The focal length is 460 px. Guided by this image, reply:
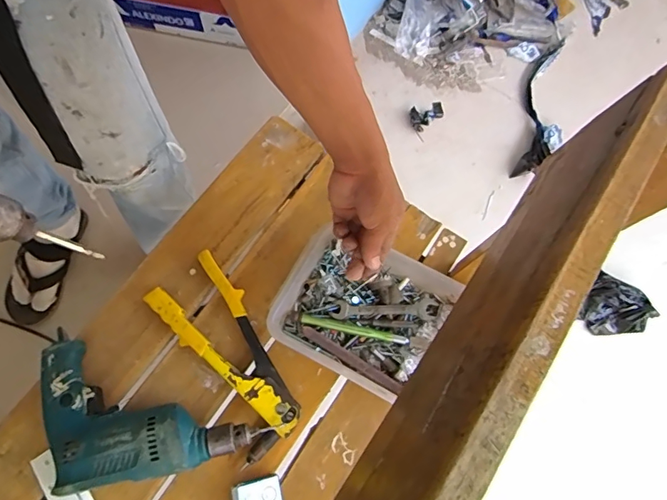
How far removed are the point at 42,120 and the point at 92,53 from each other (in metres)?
0.10

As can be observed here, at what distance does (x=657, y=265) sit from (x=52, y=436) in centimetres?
136.0

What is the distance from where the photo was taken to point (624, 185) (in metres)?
0.26

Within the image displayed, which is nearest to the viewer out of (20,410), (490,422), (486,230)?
(490,422)

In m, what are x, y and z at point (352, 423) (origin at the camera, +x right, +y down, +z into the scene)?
(0.023, 0.213, 0.563)

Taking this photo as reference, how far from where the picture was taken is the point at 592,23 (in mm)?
1314

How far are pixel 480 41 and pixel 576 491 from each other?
125.0 cm

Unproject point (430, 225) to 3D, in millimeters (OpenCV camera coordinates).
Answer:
(140, -35, 660)

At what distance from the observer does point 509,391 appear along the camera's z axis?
0.734 feet

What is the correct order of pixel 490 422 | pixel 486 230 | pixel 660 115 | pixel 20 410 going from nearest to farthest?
pixel 490 422 → pixel 660 115 → pixel 20 410 → pixel 486 230

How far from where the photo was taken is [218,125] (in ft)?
3.94

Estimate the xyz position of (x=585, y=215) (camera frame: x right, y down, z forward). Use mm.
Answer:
(145, -20, 264)

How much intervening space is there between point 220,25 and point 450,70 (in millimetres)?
606

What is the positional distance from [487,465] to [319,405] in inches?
15.19

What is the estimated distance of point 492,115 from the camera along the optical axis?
4.014 feet

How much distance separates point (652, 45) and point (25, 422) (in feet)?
5.48

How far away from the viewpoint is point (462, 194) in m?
1.16

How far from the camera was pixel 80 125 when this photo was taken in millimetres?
513

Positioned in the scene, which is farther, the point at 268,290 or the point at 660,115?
the point at 268,290

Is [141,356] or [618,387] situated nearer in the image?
[141,356]

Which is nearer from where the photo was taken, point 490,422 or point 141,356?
point 490,422

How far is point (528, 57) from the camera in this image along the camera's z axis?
49.63 inches

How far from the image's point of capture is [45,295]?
95.1cm
